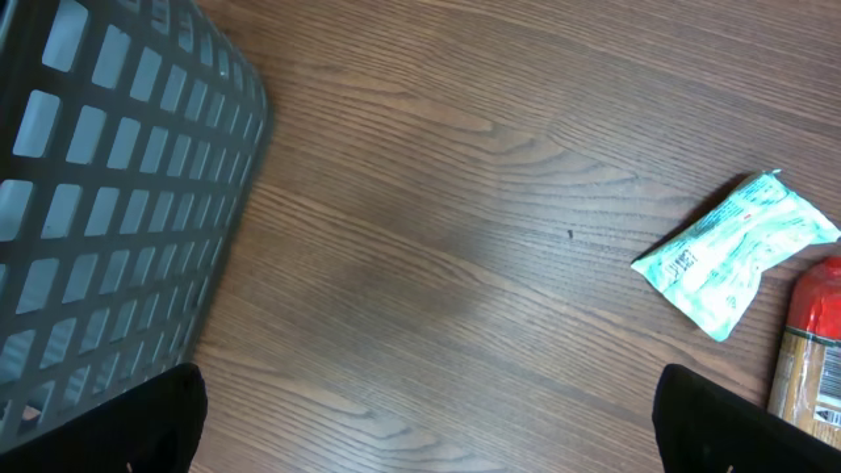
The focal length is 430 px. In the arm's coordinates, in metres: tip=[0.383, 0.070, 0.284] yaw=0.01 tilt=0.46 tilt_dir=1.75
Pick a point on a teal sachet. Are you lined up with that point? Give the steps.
Teal sachet: pixel (729, 256)
Spot straight below the gripper: (448, 273)
Offset right in the image ≈ 0.224 m
Offset up in the image ≈ 0.021 m
Image right, in the arm's axes = (cos(yaw), sin(yaw)) = (cos(0.01), sin(0.01)) = (1.000, 0.010)
Image up, in the arm's axes = (-sin(yaw), cos(yaw)) = (-0.010, 1.000)
Move = offset right * image right + offset up * image up = 0.224 * (1.000, 0.010) + 0.021 * (-0.010, 1.000) = (0.224, 0.023) m
New position = tip + move = (0.383, 0.070) + (0.224, 0.023) = (0.607, 0.093) m
Length of the move = sqrt(0.224^2 + 0.023^2) = 0.225 m
Lined up (within 0.02 m)? 0.225 >= 0.02, so no
